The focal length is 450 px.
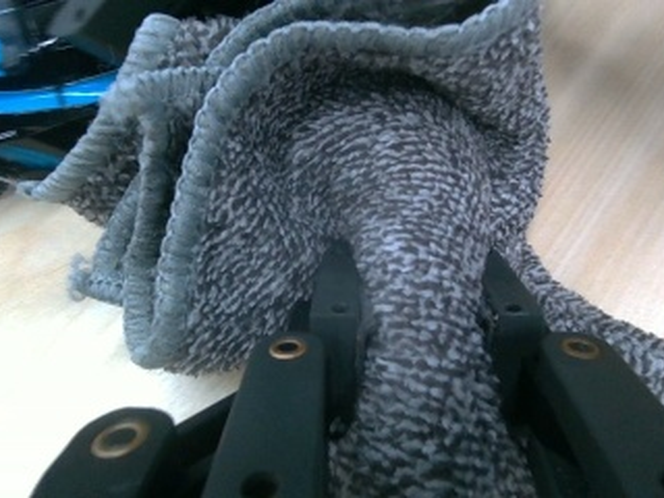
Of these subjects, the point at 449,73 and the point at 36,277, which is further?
the point at 36,277

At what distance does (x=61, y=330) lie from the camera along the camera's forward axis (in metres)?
0.115

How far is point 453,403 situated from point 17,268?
114mm

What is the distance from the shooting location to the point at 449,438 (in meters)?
0.061

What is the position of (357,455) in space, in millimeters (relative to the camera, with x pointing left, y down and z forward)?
(-4, 29, 64)

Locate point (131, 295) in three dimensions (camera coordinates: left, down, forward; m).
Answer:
(0.033, 0.008, 0.077)

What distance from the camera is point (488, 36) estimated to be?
0.231ft

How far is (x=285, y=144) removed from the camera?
3.11 inches

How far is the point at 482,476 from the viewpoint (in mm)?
63

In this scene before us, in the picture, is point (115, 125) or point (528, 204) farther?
point (528, 204)

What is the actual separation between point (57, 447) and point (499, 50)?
0.406 ft

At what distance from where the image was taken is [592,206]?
5.43 inches

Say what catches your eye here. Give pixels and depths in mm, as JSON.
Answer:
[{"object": "bunched grey knitted cloth", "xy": [339, 175], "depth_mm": 80}]

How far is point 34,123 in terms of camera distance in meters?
0.108

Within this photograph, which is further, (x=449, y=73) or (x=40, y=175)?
(x=40, y=175)

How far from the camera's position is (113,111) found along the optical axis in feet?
0.232

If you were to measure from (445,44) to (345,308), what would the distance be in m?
0.045

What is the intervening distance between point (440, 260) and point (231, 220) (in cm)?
3.4
